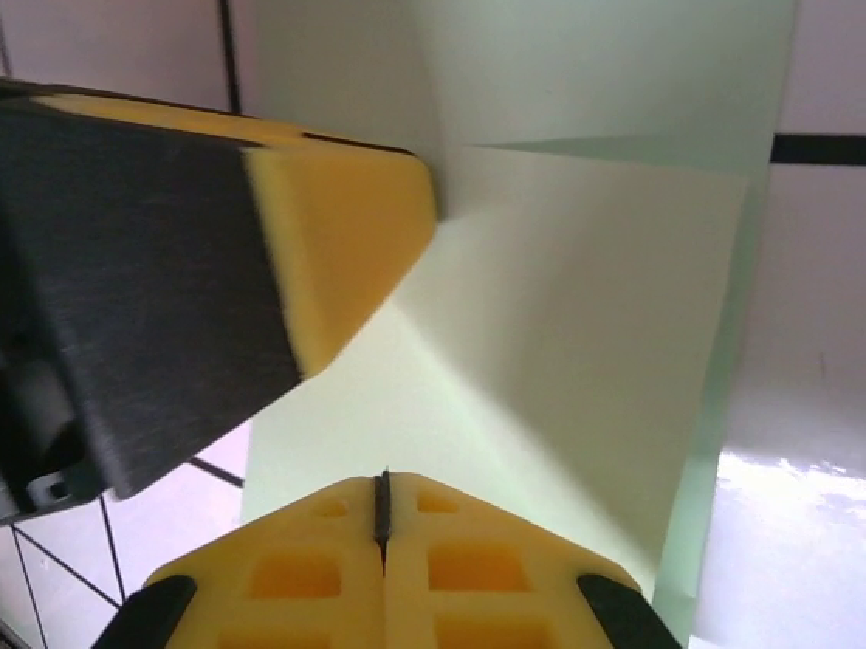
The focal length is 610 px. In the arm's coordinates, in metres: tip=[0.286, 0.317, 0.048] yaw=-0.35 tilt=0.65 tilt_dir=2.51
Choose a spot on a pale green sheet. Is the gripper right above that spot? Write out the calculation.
Pale green sheet: pixel (575, 30)
Spot straight below the gripper: (490, 411)
Gap right in the image ≈ 0.013 m
Gap up in the image ≈ 0.069 m
Image right, in the arm's axes = (cos(yaw), sin(yaw)) = (cos(-0.35), sin(-0.35)) = (0.939, -0.343)
Image up, in the arm's axes = (-sin(yaw), cos(yaw)) = (0.343, 0.939)
Move = gap right × image right + gap up × image up = 0.013 × (0.939, -0.343) + 0.069 × (0.343, 0.939) = (0.036, 0.060) m
Target = tip + move = (0.286, 0.317) + (0.036, 0.060) = (0.322, 0.377) m
Length of the move = √(0.036² + 0.060²) = 0.070 m
Lined up (within 0.02 m)? 0.070 ≥ 0.02, so no
